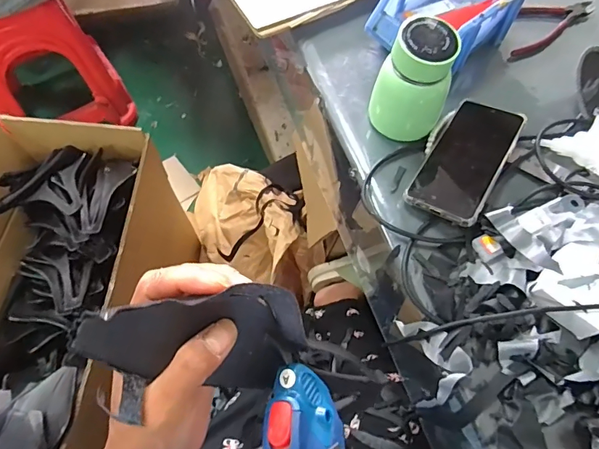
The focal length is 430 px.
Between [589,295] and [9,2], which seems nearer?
[589,295]

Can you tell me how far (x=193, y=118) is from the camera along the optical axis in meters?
1.585

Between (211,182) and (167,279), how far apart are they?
3.572 ft

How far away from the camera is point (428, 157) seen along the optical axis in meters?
0.481

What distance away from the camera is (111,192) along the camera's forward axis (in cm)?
79.7

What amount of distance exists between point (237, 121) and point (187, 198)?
360 millimetres

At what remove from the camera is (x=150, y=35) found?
1.751 metres

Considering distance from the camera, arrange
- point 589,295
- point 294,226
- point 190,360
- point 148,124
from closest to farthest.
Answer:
point 190,360 → point 589,295 → point 294,226 → point 148,124

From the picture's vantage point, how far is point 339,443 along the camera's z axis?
0.777 ft

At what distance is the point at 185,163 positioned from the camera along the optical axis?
58.13 inches

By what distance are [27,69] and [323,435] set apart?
2.006 metres

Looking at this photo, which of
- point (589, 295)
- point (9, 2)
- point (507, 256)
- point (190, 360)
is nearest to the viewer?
point (190, 360)

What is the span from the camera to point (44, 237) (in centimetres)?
79.8

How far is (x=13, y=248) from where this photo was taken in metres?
0.930

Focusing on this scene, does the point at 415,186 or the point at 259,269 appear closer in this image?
the point at 415,186

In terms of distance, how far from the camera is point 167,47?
1768 mm

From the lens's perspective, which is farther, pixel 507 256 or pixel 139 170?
pixel 139 170

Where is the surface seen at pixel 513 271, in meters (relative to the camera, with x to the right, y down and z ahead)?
(0.214, 0.047, 0.426)

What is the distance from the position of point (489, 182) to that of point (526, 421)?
0.758 feet

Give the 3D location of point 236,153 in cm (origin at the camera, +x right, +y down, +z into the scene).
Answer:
(-22.0, -25.1, 149.4)

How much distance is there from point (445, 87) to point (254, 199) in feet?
2.202

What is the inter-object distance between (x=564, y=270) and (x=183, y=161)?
1280 mm

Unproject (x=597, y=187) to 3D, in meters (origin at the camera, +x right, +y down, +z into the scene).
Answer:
(0.319, -0.039, 0.455)
